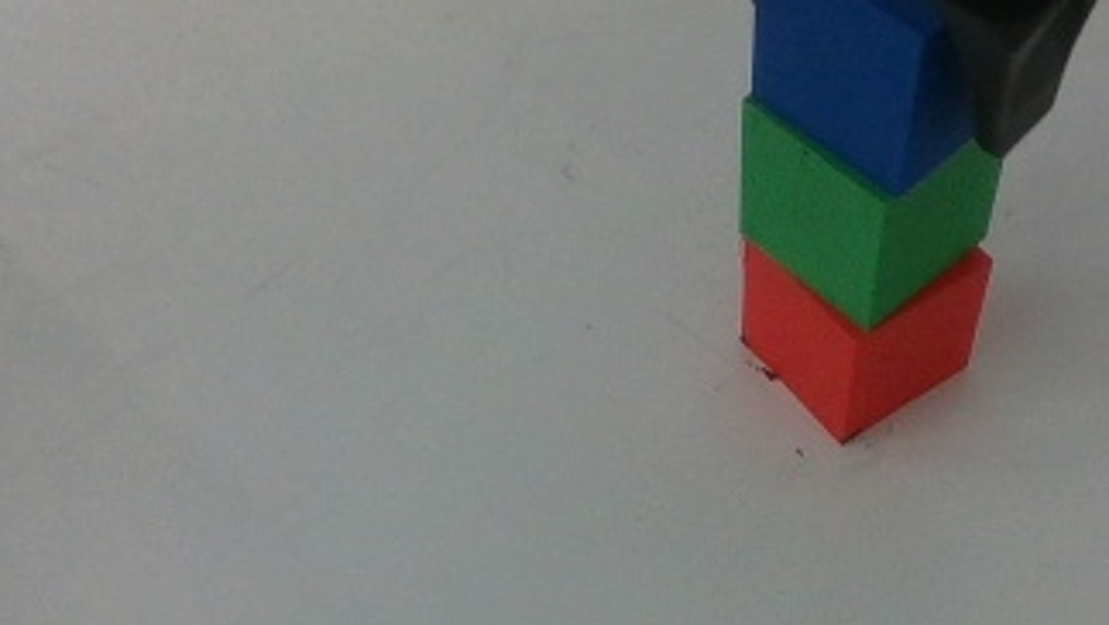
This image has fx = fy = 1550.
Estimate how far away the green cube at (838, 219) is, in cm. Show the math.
Actual size ≈ 6.3 cm
Opposite edges: (742, 202), (972, 245)
Size in pixels = √((972 − 742)² + (245 − 202)²) = 234 px
Distance = focal length × actual size ÷ size in pixels = 1550 × 6.3 ÷ 234 = 41.7 cm
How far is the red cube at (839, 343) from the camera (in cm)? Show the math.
Actual size ≈ 6.7 cm
Opposite edges: (746, 342), (969, 345)
Size in pixels = √((969 − 746)² + (345 − 342)²) = 223 px
Distance = focal length × actual size ÷ size in pixels = 1550 × 6.7 ÷ 223 = 46.6 cm
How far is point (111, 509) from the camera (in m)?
0.45
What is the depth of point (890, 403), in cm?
46.2
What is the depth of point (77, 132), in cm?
52.0
